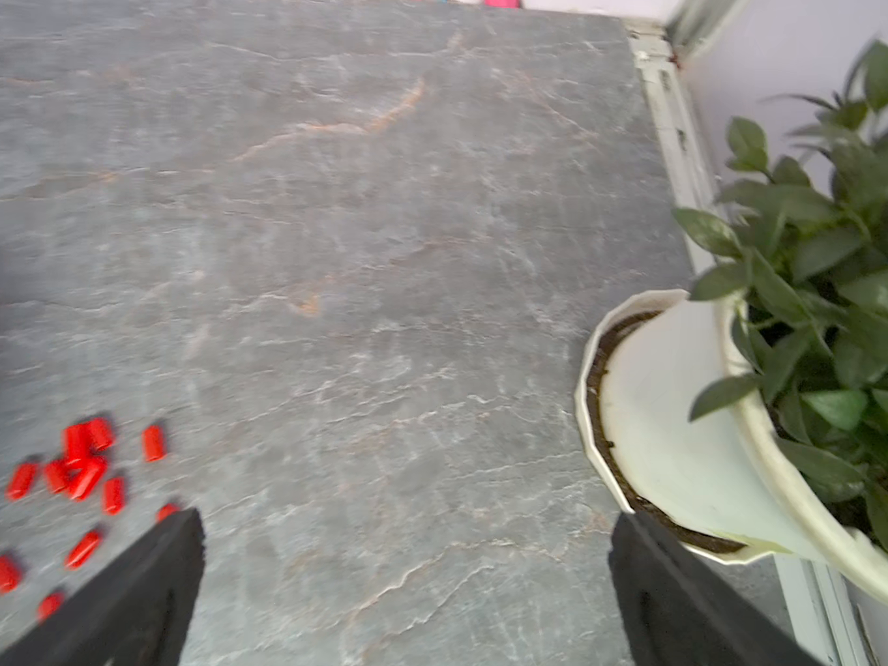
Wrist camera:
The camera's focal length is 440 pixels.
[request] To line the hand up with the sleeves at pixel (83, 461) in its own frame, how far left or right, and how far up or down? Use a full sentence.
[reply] The alignment correction needed for the sleeves at pixel (83, 461) in the gripper frame is 7.5 inches left and 4.3 inches down.
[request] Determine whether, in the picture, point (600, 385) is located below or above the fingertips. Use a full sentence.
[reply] In the picture, point (600, 385) is above the fingertips.
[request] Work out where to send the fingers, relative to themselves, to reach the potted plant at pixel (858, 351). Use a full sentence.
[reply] Relative to the jaws and in their own frame, the potted plant at pixel (858, 351) is 6.2 inches right, 0.1 inches up and 2.6 inches forward.
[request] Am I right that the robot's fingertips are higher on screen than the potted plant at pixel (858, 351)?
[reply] No.
